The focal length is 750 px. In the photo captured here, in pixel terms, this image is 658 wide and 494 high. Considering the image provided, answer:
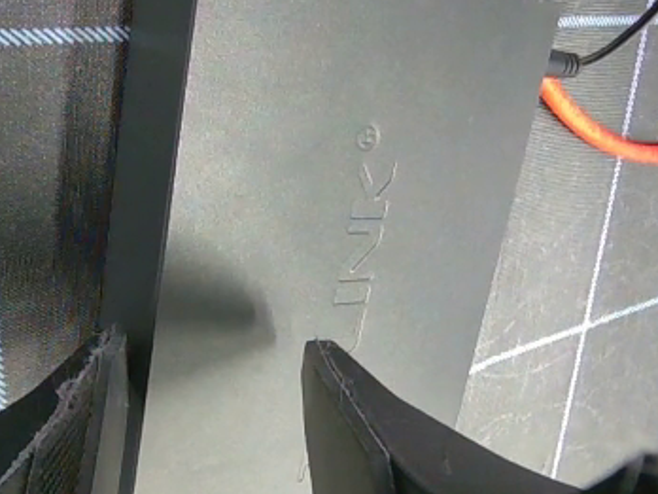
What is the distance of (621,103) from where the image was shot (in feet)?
0.843

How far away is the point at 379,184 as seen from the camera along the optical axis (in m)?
0.161

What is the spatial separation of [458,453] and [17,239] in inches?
3.77

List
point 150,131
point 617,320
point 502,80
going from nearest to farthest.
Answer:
point 150,131 < point 502,80 < point 617,320

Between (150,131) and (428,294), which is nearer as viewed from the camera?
(150,131)

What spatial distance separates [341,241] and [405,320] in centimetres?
3.1

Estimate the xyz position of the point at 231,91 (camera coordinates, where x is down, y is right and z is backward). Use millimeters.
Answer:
(-28, -18, -132)

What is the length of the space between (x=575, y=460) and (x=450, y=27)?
21.8 centimetres

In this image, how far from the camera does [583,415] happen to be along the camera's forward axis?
0.308 metres

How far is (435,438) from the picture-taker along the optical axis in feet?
0.308

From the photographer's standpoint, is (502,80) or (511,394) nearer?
(502,80)

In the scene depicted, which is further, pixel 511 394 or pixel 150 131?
pixel 511 394

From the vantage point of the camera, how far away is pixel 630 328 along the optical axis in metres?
0.310

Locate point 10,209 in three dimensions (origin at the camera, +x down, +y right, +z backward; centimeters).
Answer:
(-0.7, -6.2, -13.8)

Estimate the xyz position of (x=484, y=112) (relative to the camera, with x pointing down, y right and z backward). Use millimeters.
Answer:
(-31, 35, -176)

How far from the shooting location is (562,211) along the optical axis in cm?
25.5

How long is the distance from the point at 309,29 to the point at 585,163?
0.145m

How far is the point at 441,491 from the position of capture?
0.072 meters

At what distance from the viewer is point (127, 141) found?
0.144m

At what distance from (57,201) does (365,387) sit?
0.242ft

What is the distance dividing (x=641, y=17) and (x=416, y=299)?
0.373 ft

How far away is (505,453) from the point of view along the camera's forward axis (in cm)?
28.1

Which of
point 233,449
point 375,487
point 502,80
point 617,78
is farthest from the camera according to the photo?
point 617,78
